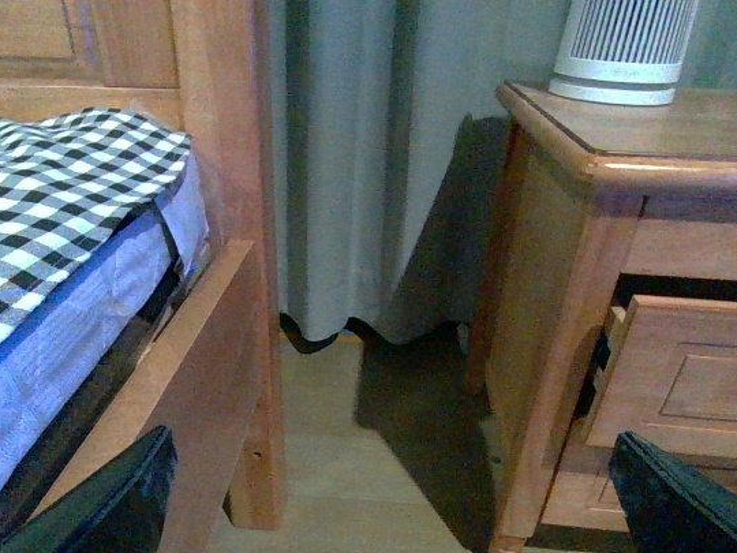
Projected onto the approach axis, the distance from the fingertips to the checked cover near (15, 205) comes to 18.7 cm.
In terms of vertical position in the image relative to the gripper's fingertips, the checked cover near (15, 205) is further up.
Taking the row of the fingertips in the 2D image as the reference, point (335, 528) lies below it.
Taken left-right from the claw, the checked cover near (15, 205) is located 17.1 cm to the left.
